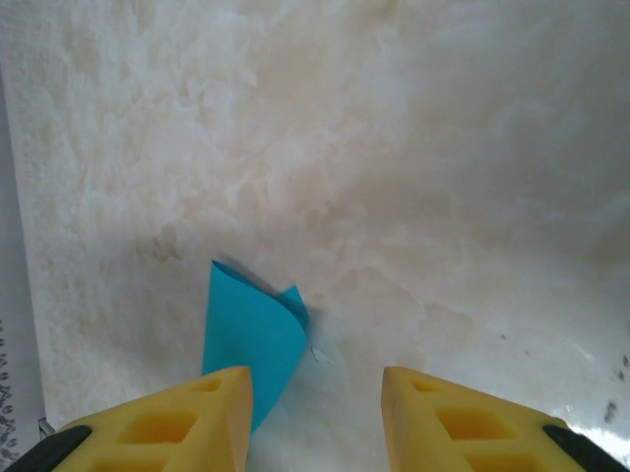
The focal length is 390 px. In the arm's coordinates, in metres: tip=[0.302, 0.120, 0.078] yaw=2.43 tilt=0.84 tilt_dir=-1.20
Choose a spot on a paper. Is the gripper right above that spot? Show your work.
Paper: at (251, 329)
Going straight down, the gripper lands at: (446, 322)
Offset right in the image ≈ -0.113 m
Offset up in the image ≈ -0.027 m
Image right, in the arm's axes = (cos(yaw), sin(yaw)) = (cos(2.43), sin(2.43)) = (-0.757, 0.653)
Image up, in the arm's axes = (-sin(yaw), cos(yaw)) = (-0.653, -0.757)
Move = offset right × image right + offset up × image up = -0.113 × (-0.757, 0.653) + (-0.027) × (-0.653, -0.757) = (0.103, -0.053) m
New position = tip + move = (0.302, 0.120) + (0.103, -0.053) = (0.405, 0.067) m
Distance to move = √(0.103² + (-0.053)²) = 0.116 m
Lined up (within 0.02 m)? 0.116 ≥ 0.02, so no
